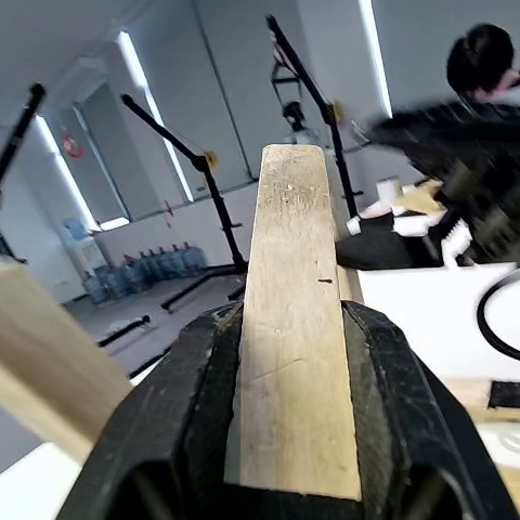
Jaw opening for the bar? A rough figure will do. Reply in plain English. Looks like 3 cm.
